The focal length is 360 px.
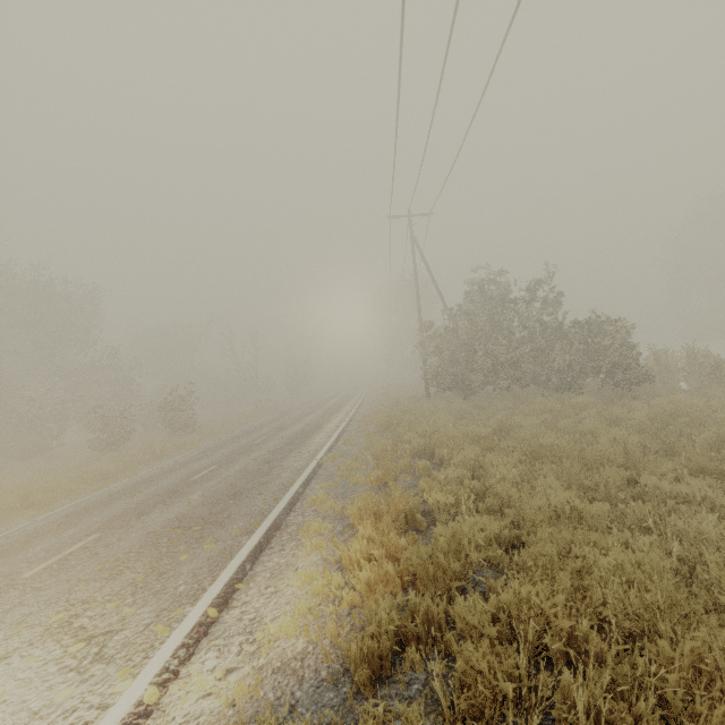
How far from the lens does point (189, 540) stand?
21.1ft

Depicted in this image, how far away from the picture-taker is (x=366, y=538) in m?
5.36

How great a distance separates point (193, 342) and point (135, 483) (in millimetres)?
22869

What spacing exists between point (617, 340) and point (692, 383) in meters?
2.73

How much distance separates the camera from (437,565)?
4.42 metres

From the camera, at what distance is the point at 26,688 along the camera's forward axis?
351 centimetres

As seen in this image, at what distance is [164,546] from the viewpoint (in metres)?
6.32

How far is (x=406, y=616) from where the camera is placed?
12.0ft

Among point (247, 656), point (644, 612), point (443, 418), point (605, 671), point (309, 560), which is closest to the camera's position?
point (605, 671)

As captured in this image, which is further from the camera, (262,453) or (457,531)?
(262,453)

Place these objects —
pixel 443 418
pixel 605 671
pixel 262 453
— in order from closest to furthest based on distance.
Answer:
pixel 605 671
pixel 262 453
pixel 443 418

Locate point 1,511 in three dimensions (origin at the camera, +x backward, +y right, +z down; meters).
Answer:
(-11.73, -11.67, 4.82)

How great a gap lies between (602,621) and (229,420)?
29.6 meters

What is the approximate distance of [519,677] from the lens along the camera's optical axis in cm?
305

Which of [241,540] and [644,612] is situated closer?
[644,612]

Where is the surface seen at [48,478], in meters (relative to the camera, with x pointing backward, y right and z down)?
(-15.65, -13.57, 5.01)

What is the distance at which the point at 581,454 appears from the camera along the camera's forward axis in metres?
7.47

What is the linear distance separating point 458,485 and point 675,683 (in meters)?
4.56

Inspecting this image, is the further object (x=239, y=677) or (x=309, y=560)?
(x=309, y=560)

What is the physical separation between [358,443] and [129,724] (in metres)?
10.7

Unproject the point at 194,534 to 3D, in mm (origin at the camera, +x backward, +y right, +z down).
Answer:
(-6656, -3089, 3151)
